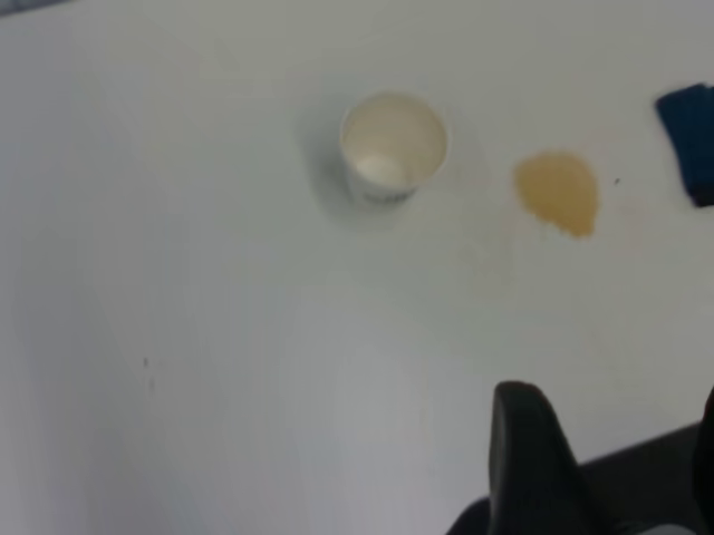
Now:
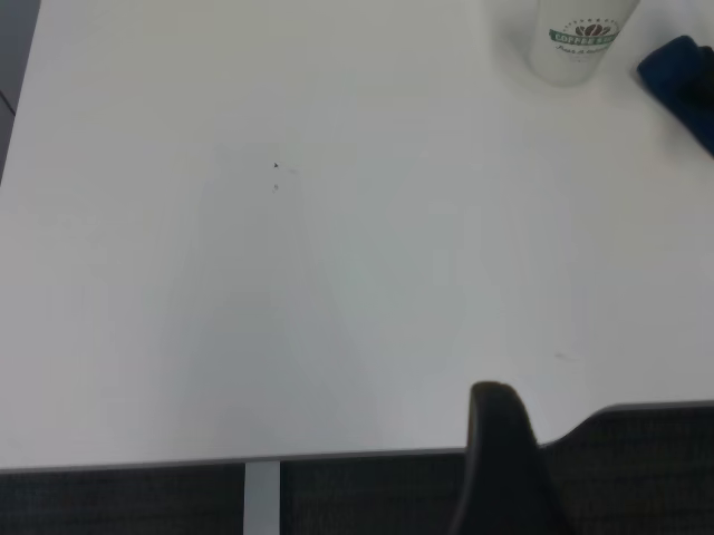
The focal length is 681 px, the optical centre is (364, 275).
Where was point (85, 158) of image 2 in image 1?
out of view
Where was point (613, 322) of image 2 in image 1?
[461, 434]
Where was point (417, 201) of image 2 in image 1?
[278, 364]
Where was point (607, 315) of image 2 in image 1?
[456, 429]
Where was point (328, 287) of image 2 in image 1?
[220, 474]
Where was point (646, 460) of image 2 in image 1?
hidden
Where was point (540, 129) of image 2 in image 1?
[369, 260]
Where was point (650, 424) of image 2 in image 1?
hidden
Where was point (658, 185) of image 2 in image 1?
[476, 292]
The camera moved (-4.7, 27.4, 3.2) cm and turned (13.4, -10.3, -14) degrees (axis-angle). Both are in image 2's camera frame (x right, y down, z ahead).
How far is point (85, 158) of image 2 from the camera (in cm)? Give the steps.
Match in image 1: out of view, so can't triangulate
Depth by eye ≈ 57.4 cm
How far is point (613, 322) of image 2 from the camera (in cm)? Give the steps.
Match in image 1: (461, 434)
Lens distortion: small
With the camera's turn undone = (461, 434) rotated by (-13.4, 10.3, 14) degrees = (536, 663)
Parallax in y = 663 - 322 = 341 px
Pixels from centre = 663 - 275 = 388 px
Depth = (focal length * move down - pixels from centre * move ahead) / parallax = (681 * 27.4 - 388 * 3.2) / 341 = (18659.4 - 1241.6) / 341 = 17417.8 / 341 = 51.1 cm
